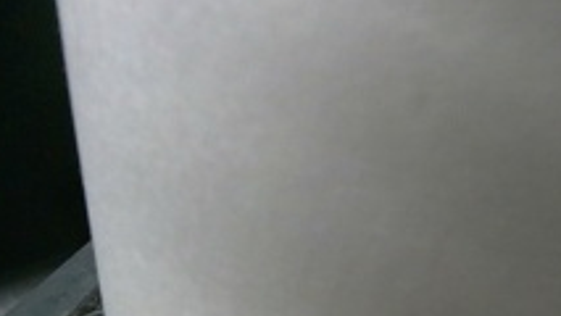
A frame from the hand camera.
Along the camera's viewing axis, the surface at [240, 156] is 4.6cm out.
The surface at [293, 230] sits 4.6cm from the camera.
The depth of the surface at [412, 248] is 4.3cm.
